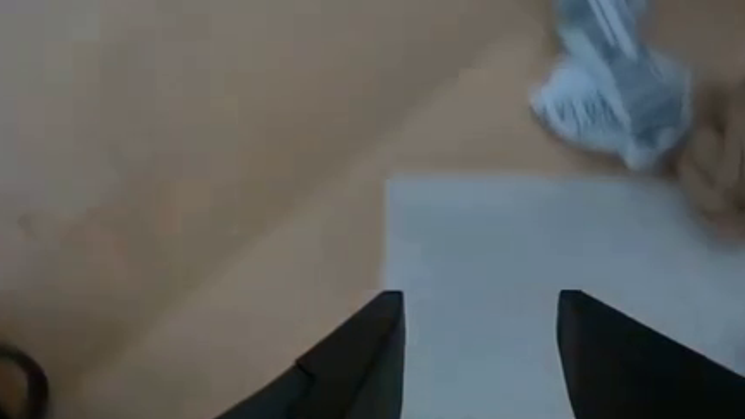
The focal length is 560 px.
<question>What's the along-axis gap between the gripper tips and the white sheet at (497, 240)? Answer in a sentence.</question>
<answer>Looking down the gripper's axis, the fingertips are behind the white sheet at (497, 240) by 0.069 m.</answer>
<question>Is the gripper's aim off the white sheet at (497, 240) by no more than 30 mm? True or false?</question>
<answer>True.</answer>
